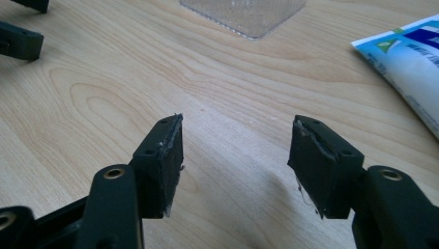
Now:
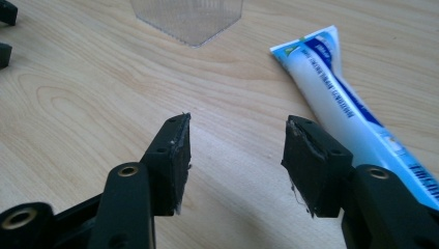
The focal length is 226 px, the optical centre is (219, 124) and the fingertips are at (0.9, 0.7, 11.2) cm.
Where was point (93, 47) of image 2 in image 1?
[133, 38]
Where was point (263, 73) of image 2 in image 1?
[346, 74]
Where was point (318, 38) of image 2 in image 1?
[428, 29]
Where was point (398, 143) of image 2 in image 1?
out of view
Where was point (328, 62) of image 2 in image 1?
out of view
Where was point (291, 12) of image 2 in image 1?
[367, 0]
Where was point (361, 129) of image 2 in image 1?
out of view
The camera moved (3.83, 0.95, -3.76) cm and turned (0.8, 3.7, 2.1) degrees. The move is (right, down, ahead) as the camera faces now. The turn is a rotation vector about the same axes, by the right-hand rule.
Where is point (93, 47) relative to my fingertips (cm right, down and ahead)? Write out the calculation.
In image 1: (133, 38)
Lens distortion: small
Without the rotation = (133, 38) rotated by (-0.8, -3.7, -2.1) degrees = (113, 43)
Disparity in x = 113 - 93 = 20 px
Pixels from centre = 113 - 219 = -106 px
Depth = (focal length × move right - pixels from centre × move ahead) / disparity = (226 × 3.83 - (-106) × (-3.76)) / 20 = (865.58 - 398.56) / 20 = 467.02 / 20 = 23.4 cm
Right of the camera = (x - centre x) × depth / focal length = (93 - 219) × 23.4 / 226 = -13.0 cm
Down from the camera = (y - centre y) × depth / focal length = (47 - 124) × 23.4 / 226 = -8.0 cm
From the fingertips = (right, down, depth) - fingertips = (-13.0, -8.0, 23.4) - (0.9, 0.7, 11.2) = (-13.9, -8.7, 12.2) cm
If I closed now, would that point be between the fingertips? no
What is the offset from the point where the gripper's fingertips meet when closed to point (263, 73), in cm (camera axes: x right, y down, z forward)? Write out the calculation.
In image 1: (346, 74)
Lens distortion: small
Without the rotation = (346, 74) rotated by (-0.8, -3.7, -2.1) degrees = (325, 75)
Disparity in x = 325 - 263 = 62 px
Pixels from centre = 325 - 219 = 106 px
Depth = (focal length × move right - pixels from centre × move ahead) / disparity = (226 × 3.83 - 106 × (-3.76)) / 62 = (865.58 - (-398.56)) / 62 = 1264.14 / 62 = 20.4 cm
Right of the camera = (x - centre x) × depth / focal length = (263 - 219) × 20.4 / 226 = 4.0 cm
Down from the camera = (y - centre y) × depth / focal length = (73 - 124) × 20.4 / 226 = -4.6 cm
From the fingertips = (right, down, depth) - fingertips = (4.0, -4.6, 20.4) - (0.9, 0.7, 11.2) = (3.1, -5.3, 9.2) cm
If I closed now, would that point be between the fingertips? no
